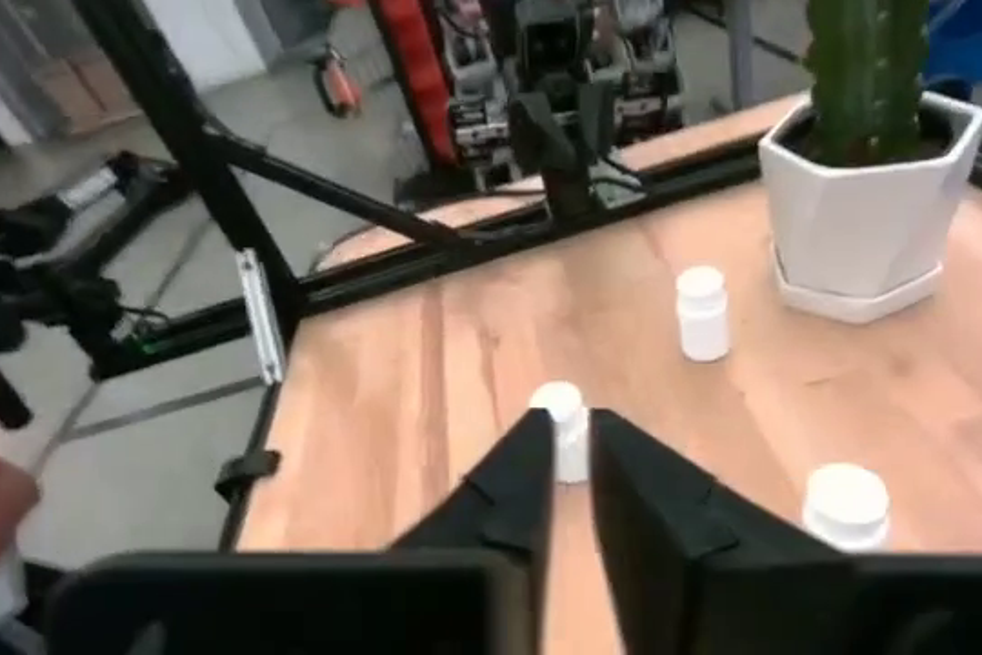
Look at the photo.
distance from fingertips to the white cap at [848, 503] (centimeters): 25
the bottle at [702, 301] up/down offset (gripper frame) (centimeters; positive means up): -8
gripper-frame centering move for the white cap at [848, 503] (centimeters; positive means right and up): (16, -13)
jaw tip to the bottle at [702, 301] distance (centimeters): 37
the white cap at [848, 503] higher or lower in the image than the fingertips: lower
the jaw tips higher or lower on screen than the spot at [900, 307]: lower
